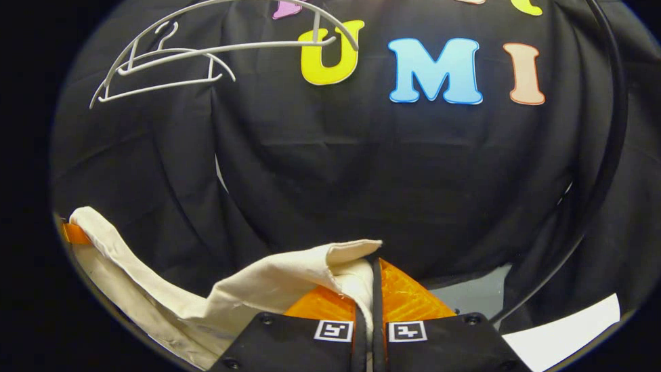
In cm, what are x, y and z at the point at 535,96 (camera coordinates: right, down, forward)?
(73.5, -36.6, 45.2)

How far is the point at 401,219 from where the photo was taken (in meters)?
0.849

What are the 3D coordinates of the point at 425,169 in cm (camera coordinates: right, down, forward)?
(34.7, -6.5, 73.6)

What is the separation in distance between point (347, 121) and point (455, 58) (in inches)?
19.43

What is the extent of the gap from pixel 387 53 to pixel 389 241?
34.75 inches

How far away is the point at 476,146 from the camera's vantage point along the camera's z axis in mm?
634

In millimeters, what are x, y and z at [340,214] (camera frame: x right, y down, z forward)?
(40, 140, 930)

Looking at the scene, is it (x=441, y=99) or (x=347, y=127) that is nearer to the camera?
(x=441, y=99)

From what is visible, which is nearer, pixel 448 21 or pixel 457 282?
pixel 448 21

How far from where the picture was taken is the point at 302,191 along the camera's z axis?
3.111 feet

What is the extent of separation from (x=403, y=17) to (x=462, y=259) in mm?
1270

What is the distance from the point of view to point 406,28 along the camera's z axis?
0.562 metres

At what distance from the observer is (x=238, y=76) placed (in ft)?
2.776

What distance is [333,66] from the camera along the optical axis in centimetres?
71.1

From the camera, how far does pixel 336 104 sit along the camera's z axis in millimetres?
761

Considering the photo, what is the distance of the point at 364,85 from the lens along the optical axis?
70.2 centimetres

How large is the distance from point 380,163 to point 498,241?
72.0 cm

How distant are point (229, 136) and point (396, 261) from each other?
1.058 metres

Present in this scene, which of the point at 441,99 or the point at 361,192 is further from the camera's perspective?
the point at 361,192

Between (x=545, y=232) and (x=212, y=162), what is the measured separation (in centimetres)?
170.0

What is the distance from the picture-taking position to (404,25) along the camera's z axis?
0.558 metres
